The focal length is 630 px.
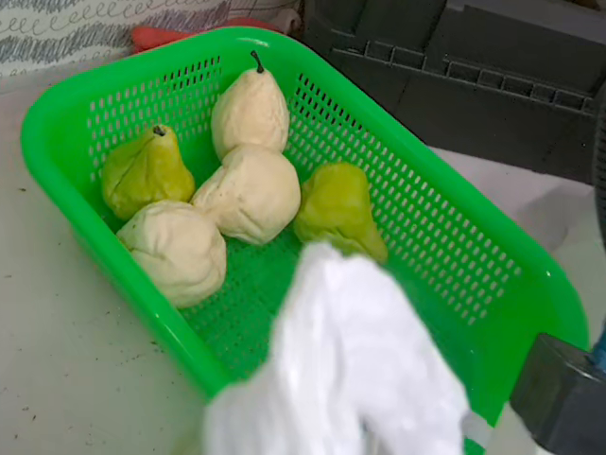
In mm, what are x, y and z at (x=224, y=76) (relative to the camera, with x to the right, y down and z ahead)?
(-68, -127, 551)

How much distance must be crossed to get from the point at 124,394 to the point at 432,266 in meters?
0.256

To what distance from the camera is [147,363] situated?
451 mm

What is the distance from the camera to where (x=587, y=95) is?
61.7 cm

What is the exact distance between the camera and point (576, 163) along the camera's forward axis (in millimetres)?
690

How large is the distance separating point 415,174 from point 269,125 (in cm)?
12.7

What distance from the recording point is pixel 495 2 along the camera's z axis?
21.95 inches

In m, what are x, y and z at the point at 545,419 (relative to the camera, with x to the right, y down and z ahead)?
(0.070, 0.050, 0.187)

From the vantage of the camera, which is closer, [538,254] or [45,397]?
[45,397]

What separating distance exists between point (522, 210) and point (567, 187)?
8.6cm

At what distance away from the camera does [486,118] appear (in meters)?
0.639

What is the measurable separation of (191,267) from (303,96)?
0.209m

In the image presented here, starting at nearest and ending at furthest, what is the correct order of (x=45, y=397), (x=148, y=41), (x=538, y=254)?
(x=45, y=397), (x=538, y=254), (x=148, y=41)

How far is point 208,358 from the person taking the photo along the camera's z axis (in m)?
0.357

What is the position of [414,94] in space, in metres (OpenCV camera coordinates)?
(0.110, -0.125, 0.612)

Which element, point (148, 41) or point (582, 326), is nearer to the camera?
point (582, 326)

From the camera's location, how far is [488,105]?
62.2 centimetres

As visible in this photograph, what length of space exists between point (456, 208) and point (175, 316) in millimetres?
247

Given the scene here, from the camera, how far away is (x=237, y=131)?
528 millimetres

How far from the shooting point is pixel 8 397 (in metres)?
0.414

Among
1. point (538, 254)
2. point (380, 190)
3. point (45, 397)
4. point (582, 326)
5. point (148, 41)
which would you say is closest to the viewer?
point (45, 397)

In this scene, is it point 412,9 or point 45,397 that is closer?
point 45,397

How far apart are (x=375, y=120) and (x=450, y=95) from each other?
0.409ft
